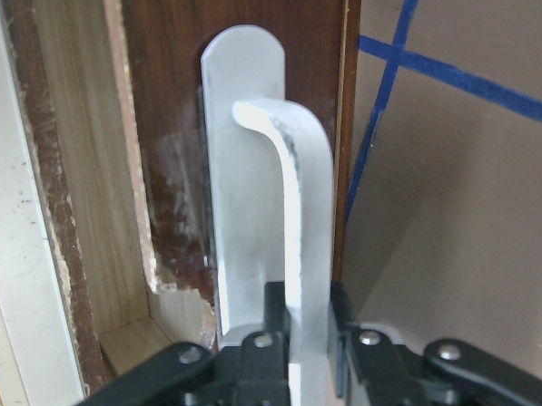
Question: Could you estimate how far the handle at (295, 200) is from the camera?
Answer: 11.3 centimetres

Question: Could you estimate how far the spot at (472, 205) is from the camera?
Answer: 25.0 centimetres

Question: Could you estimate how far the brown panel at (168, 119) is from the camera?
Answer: 11.8 centimetres

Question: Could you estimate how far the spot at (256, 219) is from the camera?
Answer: 14.1 centimetres

